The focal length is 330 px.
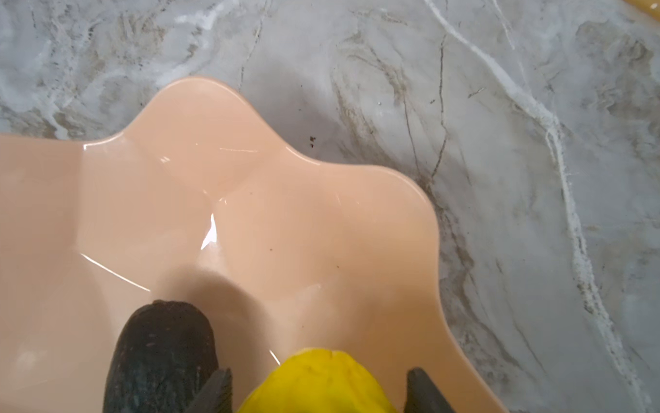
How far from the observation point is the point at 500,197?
0.673 ft

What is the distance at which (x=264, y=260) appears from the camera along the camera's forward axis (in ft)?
0.539

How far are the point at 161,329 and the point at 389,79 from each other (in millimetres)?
187

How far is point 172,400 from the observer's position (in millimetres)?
121

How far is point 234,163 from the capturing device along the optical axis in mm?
145

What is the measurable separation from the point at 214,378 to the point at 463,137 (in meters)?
0.191

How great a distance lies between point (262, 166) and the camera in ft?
0.476

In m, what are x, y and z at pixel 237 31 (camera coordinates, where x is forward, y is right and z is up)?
(0.216, -0.063, 0.111)

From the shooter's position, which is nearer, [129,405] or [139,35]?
[129,405]

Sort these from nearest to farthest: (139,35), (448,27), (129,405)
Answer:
(129,405), (139,35), (448,27)

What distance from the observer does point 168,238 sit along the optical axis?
161mm

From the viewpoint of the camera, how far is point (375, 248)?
0.141 m

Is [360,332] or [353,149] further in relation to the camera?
[353,149]

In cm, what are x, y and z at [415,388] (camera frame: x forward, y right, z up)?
(8.6, 2.2, -4.4)

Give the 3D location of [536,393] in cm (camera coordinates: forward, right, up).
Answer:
(18.1, 11.0, -9.4)

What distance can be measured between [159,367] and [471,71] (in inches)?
9.41

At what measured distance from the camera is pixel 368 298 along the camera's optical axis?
152 millimetres

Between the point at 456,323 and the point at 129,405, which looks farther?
the point at 456,323

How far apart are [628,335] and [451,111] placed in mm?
157

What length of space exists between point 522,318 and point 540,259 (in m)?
0.035

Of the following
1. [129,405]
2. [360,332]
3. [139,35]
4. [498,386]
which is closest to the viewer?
[129,405]

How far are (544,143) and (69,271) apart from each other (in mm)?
278

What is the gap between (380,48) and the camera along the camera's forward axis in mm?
223
